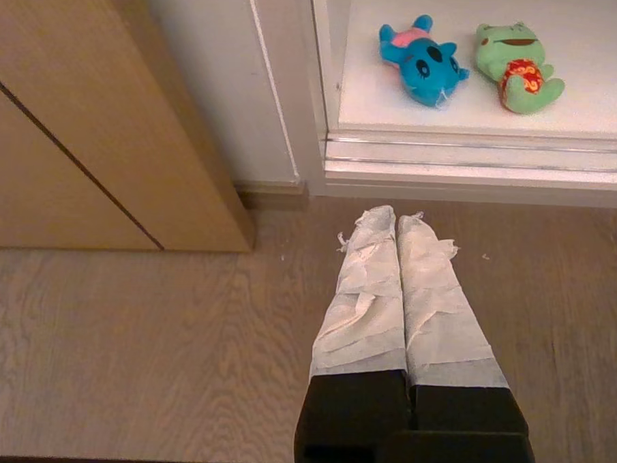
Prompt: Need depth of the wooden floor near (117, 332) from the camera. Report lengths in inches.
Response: About 30.8 inches.

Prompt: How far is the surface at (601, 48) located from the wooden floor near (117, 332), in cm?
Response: The distance is about 106.5 centimetres.

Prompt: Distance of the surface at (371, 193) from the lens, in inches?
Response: 33.0 inches from the camera.

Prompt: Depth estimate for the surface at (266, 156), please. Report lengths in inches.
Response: Depth: 29.1 inches.

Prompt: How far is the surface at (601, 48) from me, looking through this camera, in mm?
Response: 847 millimetres, roughly.

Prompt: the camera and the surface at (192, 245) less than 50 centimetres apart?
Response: no

